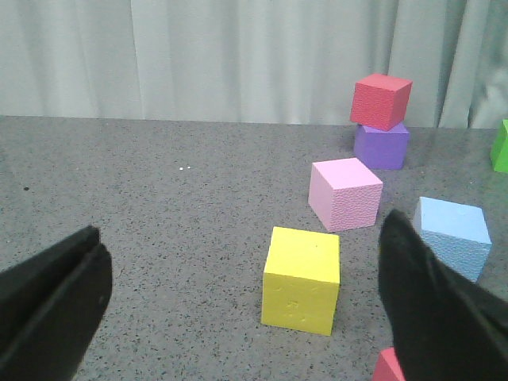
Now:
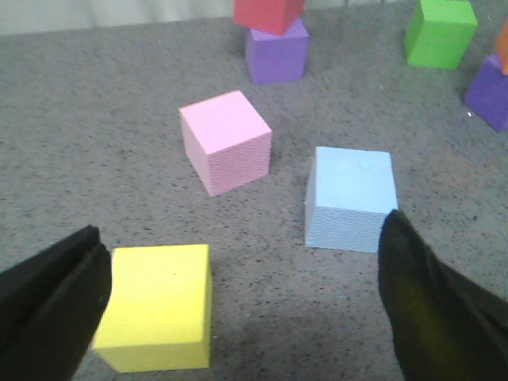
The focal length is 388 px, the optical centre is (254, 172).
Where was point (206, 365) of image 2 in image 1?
[328, 333]
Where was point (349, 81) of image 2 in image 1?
[442, 175]
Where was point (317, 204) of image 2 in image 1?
[423, 229]
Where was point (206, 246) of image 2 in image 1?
[339, 237]
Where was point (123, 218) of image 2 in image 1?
[261, 234]
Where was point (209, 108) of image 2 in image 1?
[335, 165]
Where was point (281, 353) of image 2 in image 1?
[389, 340]
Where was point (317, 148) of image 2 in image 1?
[420, 198]
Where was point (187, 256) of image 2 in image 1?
[325, 240]
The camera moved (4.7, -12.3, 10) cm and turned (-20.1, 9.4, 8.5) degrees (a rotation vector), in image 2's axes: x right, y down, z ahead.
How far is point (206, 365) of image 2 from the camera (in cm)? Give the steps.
Same point in image 1: (328, 333)
Lens distortion: small
Without the rotation = (328, 333) rotated by (20.1, -9.4, -8.5) degrees = (271, 180)
Disparity in y = 180 − 365 = -185 px
Pixels from centre = 180 − 172 = 8 px
Depth = (focal length × move down − pixels from centre × move ahead) ÷ disparity = (388 × (-12.3) − 8 × 10) ÷ (-185) = (-4772.4 − 80) ÷ (-185) = -4852.4 ÷ (-185) = 26.2 cm
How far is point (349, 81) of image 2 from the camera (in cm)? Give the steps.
Same point in image 1: (442, 175)
Lens distortion: small
Without the rotation = (442, 175) rotated by (20.1, -9.4, -8.5) degrees = (367, 14)
Disparity in y = 14 − 81 = -67 px
Pixels from centre = 14 − 172 = -158 px
Depth = (focal length × move down − pixels from centre × move ahead) ÷ disparity = (388 × (-12.3) − (-158) × 10) ÷ (-67) = (-4772.4 − (-1580)) ÷ (-67) = -3192.4 ÷ (-67) = 47.6 cm
